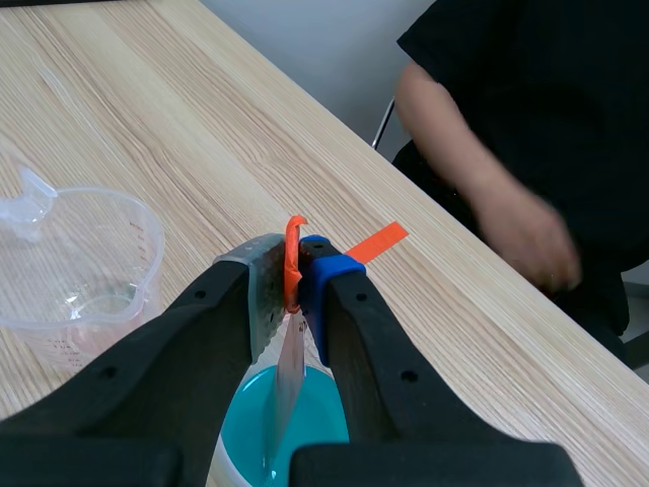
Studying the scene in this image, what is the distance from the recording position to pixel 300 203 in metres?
0.387

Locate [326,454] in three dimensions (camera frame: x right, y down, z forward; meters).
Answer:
(-0.001, 0.023, 0.043)

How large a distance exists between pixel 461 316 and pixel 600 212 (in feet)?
1.034

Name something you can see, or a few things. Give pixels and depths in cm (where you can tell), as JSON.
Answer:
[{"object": "empty beaker", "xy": [75, 273]}, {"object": "blue liquid", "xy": [305, 417], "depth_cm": 24.2}, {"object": "strip", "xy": [290, 381]}]

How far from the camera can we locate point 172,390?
0.232 ft

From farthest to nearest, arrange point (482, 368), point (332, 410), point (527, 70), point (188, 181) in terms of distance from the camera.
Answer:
point (527, 70) → point (188, 181) → point (482, 368) → point (332, 410)

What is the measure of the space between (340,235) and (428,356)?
0.434 ft

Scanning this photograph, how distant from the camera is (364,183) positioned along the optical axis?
0.428 meters

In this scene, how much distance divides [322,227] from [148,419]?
0.315 meters

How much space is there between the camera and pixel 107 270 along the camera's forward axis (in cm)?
29.0

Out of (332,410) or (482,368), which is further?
(482,368)

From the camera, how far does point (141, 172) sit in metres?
0.363

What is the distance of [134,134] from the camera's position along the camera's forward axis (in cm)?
39.1

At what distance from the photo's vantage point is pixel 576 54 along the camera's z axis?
1.533ft

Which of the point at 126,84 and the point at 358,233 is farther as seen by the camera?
the point at 126,84

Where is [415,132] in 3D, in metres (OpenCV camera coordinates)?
(0.127, -0.165, 0.600)

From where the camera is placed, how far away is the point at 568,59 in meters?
0.473

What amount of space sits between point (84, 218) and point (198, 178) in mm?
142
